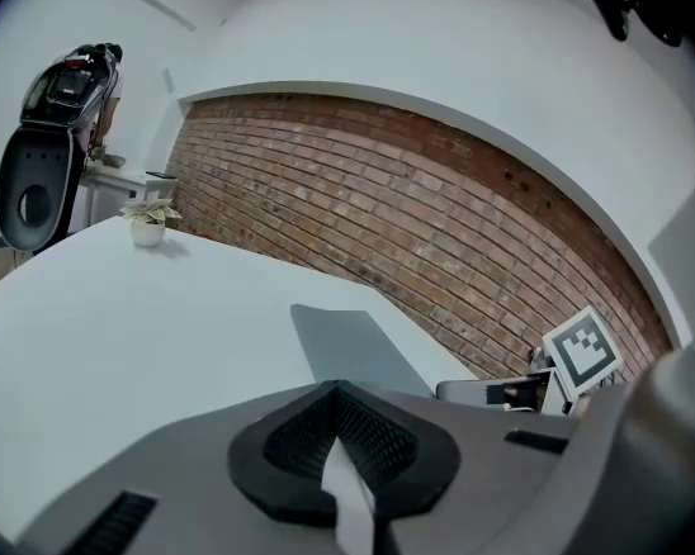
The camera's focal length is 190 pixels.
The distance between the camera and the notebook near 348,350 comes out to 27 cm.
The z-distance from the camera to the spot at 372,426 is 7 cm.
The range from the camera to the spot at 429,216 is 65 cm.
From the viewpoint, the spot at 425,231 is farther than the spot at 433,373 by approximately 34 cm.
The notebook near 348,350 lies at a distance from the spot at 173,265 of about 30 cm.
Comparing how far the spot at 420,209 and the spot at 173,265 are from the camera, the farther is the spot at 420,209.
The depth at the spot at 425,273 is 67 cm.
Measured point to point, the spot at 372,426 and the spot at 433,373 are 31 cm apart.
